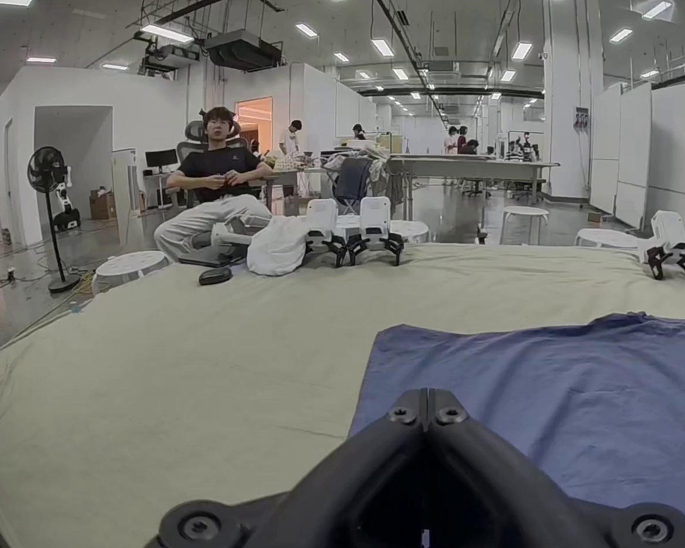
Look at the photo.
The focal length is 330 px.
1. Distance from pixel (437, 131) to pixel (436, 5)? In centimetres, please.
298.8
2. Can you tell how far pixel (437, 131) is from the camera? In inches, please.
264.8
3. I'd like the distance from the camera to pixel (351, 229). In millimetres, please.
977
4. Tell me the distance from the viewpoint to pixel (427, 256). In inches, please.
36.7
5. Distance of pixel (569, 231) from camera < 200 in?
yes
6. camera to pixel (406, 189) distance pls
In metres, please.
2.518
